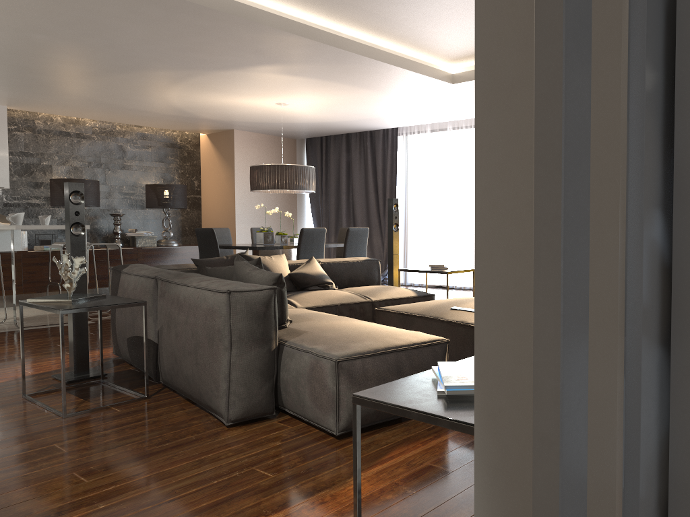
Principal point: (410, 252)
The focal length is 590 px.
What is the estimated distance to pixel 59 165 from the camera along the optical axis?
8.24 m

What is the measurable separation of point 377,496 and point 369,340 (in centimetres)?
94

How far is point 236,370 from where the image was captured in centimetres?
287

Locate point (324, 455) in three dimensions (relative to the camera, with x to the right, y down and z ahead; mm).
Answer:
(-369, 872, 2547)

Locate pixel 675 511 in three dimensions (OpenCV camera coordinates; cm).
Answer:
(33, 33, 75)

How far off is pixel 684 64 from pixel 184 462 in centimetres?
244

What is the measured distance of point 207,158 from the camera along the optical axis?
32.0 ft

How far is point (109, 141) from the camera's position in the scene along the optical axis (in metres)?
8.76

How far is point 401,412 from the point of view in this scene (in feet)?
4.56

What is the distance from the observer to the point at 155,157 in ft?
30.5

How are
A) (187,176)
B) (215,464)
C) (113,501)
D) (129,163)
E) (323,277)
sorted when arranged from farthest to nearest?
(187,176)
(129,163)
(323,277)
(215,464)
(113,501)

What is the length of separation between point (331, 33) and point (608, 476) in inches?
192

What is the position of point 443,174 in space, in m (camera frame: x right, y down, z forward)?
(0.52, -1.22, 9.23)

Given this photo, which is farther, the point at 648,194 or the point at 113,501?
the point at 113,501

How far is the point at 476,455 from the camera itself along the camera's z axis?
1006 mm

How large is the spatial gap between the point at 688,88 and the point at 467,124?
844 centimetres

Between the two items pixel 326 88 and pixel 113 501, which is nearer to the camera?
pixel 113 501

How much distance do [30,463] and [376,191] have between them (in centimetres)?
765

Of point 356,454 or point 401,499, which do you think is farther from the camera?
point 401,499

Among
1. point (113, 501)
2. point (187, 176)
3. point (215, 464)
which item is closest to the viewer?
point (113, 501)

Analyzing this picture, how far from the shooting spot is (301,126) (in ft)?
29.7

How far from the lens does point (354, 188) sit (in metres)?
9.94

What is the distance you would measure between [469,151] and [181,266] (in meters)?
5.36
